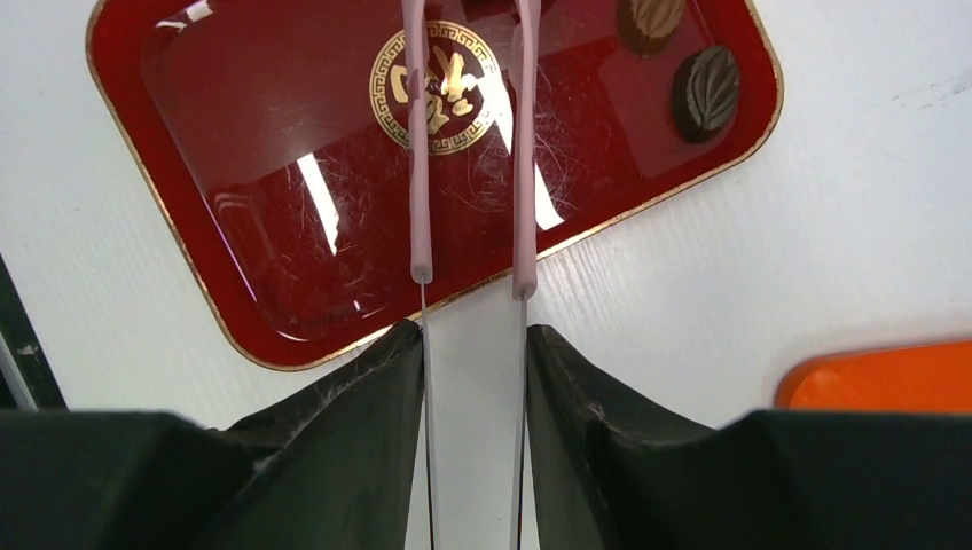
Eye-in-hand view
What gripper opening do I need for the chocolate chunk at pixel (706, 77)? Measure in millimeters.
24 millimeters wide.

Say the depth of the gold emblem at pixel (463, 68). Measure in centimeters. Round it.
Somewhere near 20 centimeters.

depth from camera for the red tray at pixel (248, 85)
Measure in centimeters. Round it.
21 centimeters from the camera.

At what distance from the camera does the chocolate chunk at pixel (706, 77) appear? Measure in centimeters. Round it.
The camera is 19 centimeters from the chocolate chunk at pixel (706, 77).

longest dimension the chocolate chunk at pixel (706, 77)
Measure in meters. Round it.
About 0.03 meters, I think.

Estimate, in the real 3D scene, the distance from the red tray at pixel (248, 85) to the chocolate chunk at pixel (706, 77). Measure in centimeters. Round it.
Roughly 19 centimeters in a straight line.

